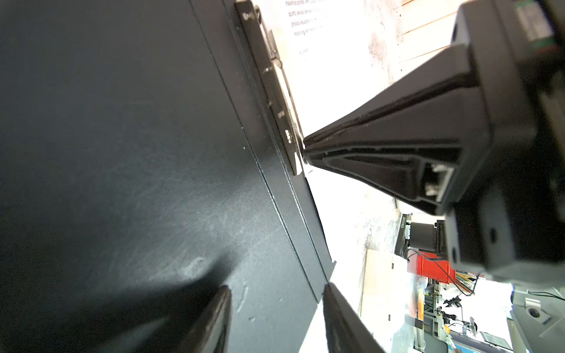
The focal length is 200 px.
Is the fingertip distance to the metal clip at 275,77 shorter than 72mm? No
